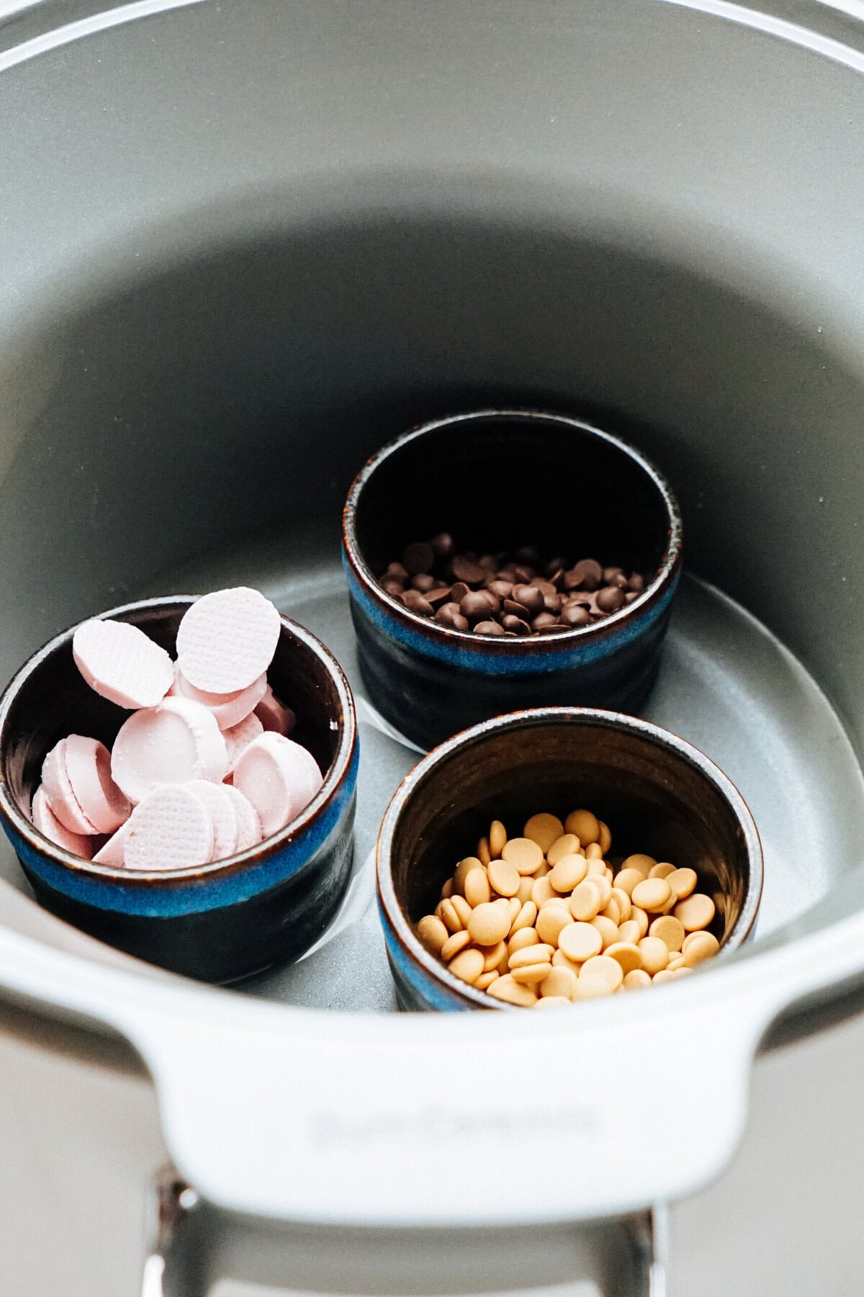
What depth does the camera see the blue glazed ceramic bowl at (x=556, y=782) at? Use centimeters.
46.8
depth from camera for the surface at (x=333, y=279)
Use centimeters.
50.7
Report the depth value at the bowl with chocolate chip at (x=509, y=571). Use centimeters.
52.4
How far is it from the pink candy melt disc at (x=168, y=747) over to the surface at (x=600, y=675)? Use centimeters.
10.7
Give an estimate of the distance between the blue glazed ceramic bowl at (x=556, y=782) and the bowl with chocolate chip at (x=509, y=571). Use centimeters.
7.8
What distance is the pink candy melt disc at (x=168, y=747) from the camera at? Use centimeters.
45.8
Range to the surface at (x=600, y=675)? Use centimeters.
47.8
